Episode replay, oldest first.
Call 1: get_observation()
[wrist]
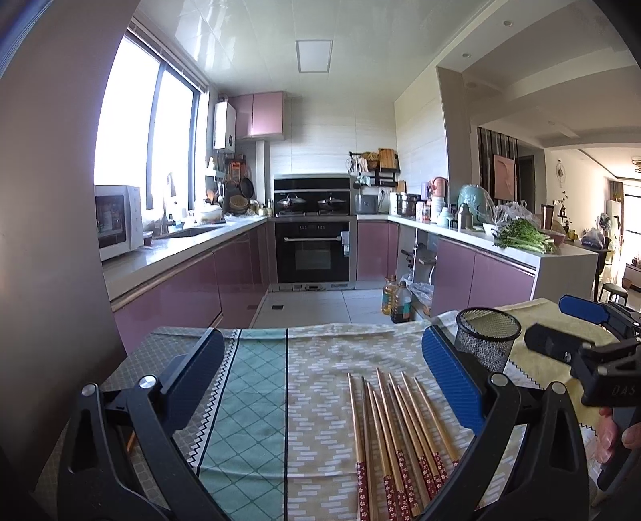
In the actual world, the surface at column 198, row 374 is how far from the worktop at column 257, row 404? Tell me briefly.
21.4 centimeters or so.

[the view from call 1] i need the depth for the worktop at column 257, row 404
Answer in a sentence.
It's about 24.9 centimeters away.

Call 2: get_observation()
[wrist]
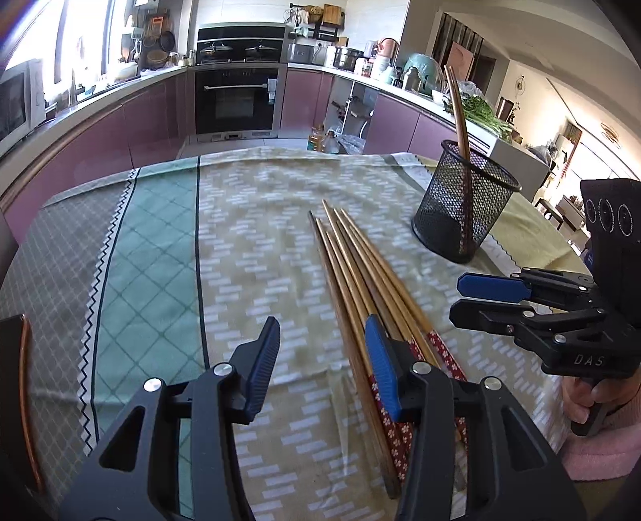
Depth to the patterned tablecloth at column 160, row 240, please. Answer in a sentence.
I'd estimate 17.5 centimeters.

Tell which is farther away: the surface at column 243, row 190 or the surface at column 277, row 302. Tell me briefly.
The surface at column 243, row 190, I'd say.

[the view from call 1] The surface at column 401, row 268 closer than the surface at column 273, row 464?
no

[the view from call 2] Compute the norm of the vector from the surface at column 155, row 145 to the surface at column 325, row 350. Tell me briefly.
149.7 centimeters

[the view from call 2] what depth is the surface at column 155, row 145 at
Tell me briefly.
Estimated at 105.4 centimeters.

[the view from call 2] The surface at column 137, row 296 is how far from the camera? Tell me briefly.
Approximately 13.7 centimeters.

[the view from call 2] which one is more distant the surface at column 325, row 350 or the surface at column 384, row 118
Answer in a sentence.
The surface at column 384, row 118 is the more distant one.

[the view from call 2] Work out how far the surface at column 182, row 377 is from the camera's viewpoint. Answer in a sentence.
It's roughly 11.1 centimeters from the lens.

